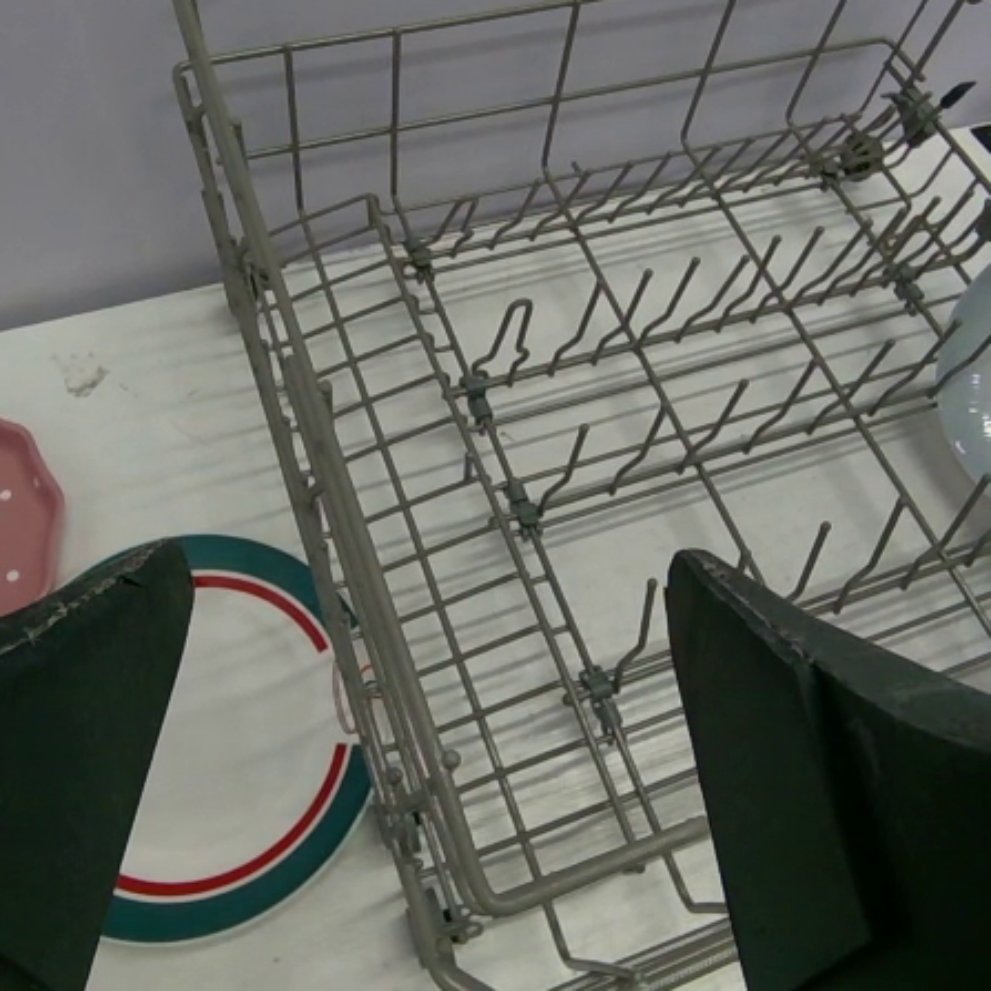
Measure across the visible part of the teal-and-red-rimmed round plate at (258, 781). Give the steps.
Physical span ≈ 18.5 cm
Edges: (223, 929), (294, 557)
Span in the image = √((294 − 223)² + (929 − 557)²) = 379 px
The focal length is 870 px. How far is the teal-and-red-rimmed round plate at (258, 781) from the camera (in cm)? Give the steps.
Depth = focal length × physical span / span in the image = 870 × 18.5 / 379 = 42.5 cm
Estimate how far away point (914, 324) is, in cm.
58.0
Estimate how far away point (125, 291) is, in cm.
57.2
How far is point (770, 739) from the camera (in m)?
0.100
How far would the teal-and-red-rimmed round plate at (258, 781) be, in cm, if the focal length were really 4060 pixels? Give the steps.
Depth = focal length × physical span / span in the image = 4060 × 18.5 / 379 = 198.2 cm
